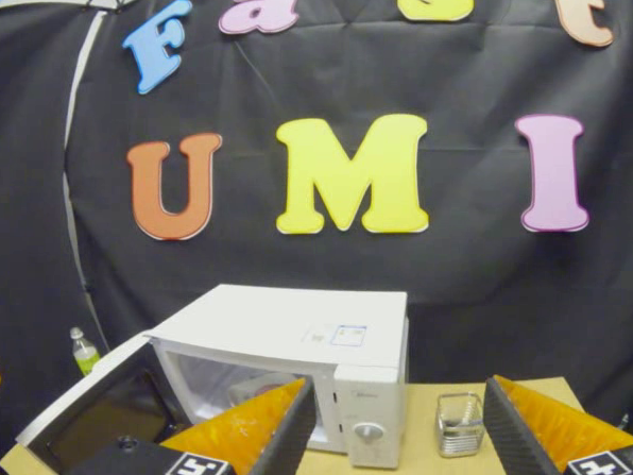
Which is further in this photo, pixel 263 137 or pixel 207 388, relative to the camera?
pixel 263 137

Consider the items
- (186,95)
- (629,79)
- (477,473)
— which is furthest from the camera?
(186,95)

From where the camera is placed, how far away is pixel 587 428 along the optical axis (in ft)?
0.21

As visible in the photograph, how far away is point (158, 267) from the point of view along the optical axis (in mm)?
881

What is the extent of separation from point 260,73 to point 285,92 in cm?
10.1

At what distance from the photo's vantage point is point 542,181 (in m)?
0.62

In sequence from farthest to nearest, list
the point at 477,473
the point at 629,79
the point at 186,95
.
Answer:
1. the point at 186,95
2. the point at 629,79
3. the point at 477,473

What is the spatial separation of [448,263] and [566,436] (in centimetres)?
70.1

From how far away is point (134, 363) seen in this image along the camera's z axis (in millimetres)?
458

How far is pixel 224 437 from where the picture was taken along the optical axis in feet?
0.30

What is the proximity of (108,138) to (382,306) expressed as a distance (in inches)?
34.70

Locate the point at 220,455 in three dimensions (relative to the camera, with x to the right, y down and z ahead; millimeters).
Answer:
(-33, 72, 80)

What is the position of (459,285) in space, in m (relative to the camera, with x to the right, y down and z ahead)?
(0.328, 0.125, 0.729)

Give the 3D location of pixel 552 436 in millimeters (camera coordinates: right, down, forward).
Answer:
(70, 71, 69)

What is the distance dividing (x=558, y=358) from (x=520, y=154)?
0.61m

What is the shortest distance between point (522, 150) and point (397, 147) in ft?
0.94

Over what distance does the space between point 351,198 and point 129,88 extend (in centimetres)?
75.3

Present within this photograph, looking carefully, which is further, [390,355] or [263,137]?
[263,137]

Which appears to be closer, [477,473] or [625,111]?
[477,473]

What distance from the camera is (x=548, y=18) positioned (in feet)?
1.75

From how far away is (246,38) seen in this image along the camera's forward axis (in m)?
0.77

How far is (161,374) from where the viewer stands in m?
0.51

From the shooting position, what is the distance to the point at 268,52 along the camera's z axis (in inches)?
30.06
